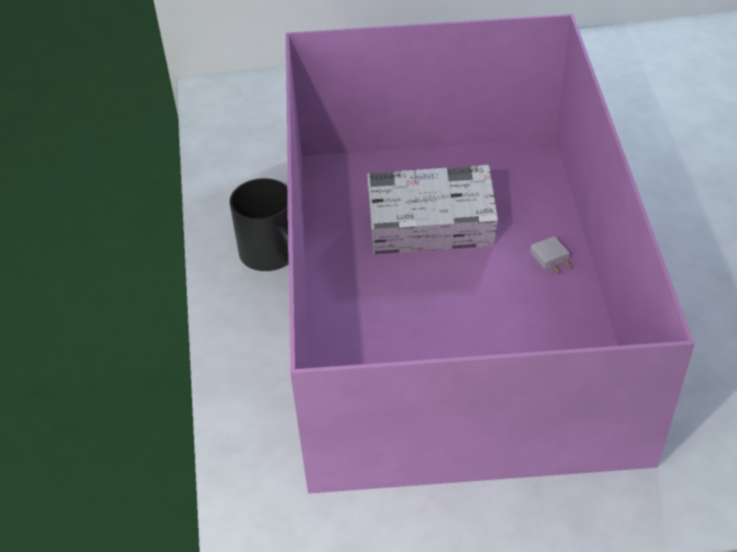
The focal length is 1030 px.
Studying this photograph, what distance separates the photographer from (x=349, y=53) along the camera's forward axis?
57.20 inches

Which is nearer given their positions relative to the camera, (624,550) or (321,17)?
(624,550)

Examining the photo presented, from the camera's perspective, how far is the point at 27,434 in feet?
7.235

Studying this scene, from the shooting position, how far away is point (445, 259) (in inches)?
55.74

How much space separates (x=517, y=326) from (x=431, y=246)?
0.175 meters

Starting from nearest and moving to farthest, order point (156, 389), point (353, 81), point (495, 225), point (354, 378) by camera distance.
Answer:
1. point (354, 378)
2. point (495, 225)
3. point (353, 81)
4. point (156, 389)

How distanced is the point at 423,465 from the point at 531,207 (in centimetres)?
48.9

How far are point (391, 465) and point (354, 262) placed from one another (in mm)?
362

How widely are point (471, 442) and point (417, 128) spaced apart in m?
0.597

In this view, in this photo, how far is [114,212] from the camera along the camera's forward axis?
2683mm

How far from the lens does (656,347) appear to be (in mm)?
1019

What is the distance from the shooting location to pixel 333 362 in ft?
4.257

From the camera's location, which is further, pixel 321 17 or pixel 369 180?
pixel 321 17

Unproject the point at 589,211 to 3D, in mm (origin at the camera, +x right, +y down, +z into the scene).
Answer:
(300, -88, 1403)

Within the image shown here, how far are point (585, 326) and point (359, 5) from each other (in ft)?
2.278

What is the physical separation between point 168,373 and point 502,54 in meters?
1.180

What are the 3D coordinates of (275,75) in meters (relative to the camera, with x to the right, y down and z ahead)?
(-0.155, -0.336, 1.733)

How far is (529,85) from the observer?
151.2 centimetres

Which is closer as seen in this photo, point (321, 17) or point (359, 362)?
point (359, 362)

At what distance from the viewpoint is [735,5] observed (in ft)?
5.946

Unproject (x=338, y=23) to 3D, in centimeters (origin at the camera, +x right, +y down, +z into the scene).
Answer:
(-5.0, -42.0, 171.3)

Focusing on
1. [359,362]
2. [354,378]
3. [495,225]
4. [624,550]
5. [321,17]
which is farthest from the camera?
[321,17]

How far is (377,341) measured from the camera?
1319 mm
